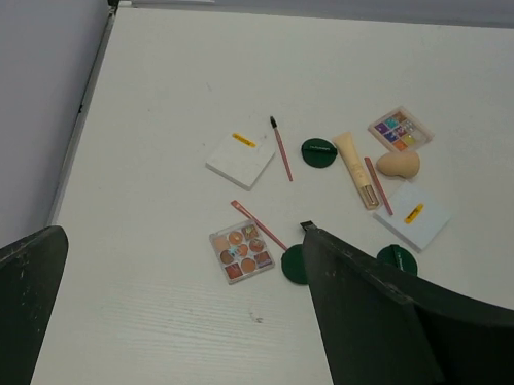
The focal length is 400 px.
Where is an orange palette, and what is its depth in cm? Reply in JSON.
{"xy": [239, 245], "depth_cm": 53.4}
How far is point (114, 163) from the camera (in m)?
0.61
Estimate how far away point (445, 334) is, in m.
0.06
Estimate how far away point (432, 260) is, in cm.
52.1
